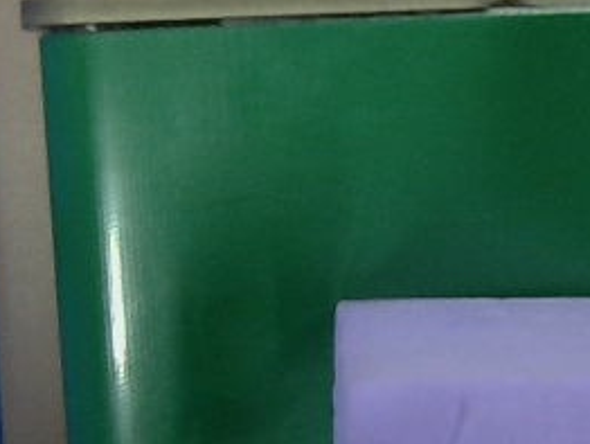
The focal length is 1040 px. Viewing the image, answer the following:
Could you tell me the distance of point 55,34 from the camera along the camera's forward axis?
0.183 metres

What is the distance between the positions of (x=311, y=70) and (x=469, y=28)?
0.095 feet

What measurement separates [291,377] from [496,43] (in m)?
0.070

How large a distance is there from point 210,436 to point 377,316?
39 millimetres

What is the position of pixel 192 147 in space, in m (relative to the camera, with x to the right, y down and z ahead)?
(-0.018, -0.013, 0.183)

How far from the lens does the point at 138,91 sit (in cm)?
18.2

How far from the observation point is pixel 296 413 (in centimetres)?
19.0

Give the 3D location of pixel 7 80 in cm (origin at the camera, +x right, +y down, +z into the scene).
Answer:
(-6.6, -3.3, 25.0)

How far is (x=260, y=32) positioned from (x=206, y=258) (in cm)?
4.0

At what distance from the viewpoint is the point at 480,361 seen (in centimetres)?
14.7

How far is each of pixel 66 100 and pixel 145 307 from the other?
38 millimetres

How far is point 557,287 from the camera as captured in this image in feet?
0.616

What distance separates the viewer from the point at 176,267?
0.186m

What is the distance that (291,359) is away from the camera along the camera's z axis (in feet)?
0.620

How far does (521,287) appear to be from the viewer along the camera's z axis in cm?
18.8

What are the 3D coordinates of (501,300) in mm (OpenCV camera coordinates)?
(37, 14, 186)

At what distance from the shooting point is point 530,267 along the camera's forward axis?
187mm

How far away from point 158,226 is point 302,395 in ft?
0.130
